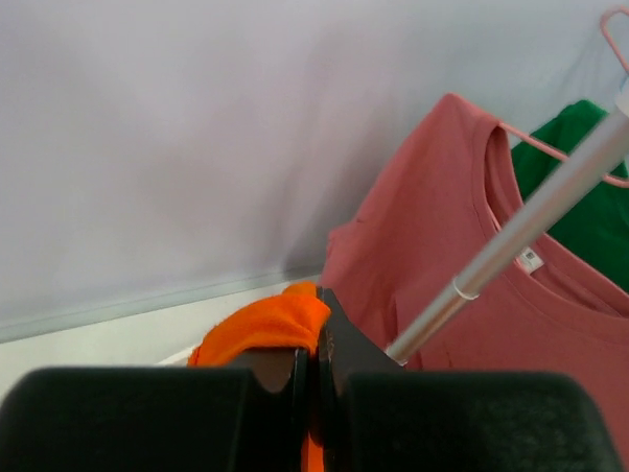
Q1. Is the distance from the camera to the spot at pixel <133, 70> greater than the distance to the spot at pixel <249, 296>? Answer yes or no.
A1. no

Q2. What depth would a depth sensor at the camera report for the spot at pixel <22, 172>?
A2. About 16.4 inches.

Q3. In this photo, does the spot at pixel <66, 321> lie less than 20 inches from the point the shot was taken from? Answer yes or no.
A3. no

Q4. Estimate how far from the lens the spot at pixel <88, 90> is.
A4. Roughly 14.7 inches.

Q5. For this image, determine the depth of the spot at pixel <403, 383>.
A5. Its depth is about 1.3 inches.

Q6. What's the camera depth reading for the spot at pixel <257, 155>?
A6. I'd estimate 20.1 inches.

Q7. distance the spot at pixel <257, 155> and the spot at pixel <249, 296>
A7. Roughly 11.1 inches.

Q8. What distance separates the spot at pixel <88, 90> from the spot at pixel <133, 70>?
A8. 1.8 inches or so.

